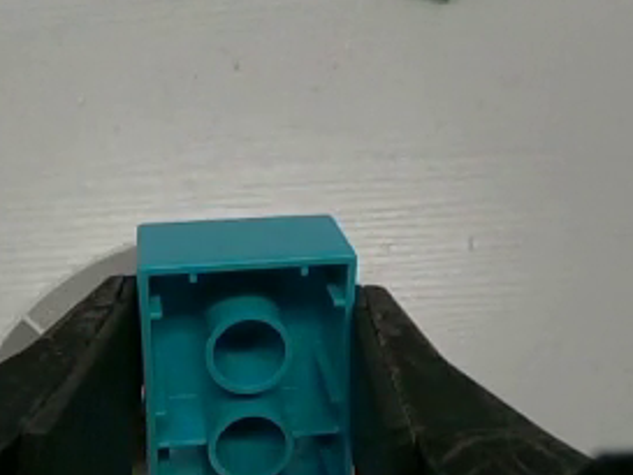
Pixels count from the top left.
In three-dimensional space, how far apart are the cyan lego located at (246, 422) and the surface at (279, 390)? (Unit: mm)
7 millimetres
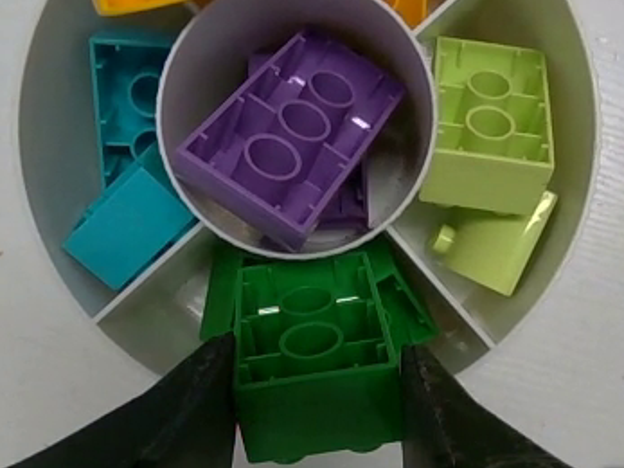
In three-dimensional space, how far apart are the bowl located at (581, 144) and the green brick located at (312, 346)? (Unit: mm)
89 millimetres
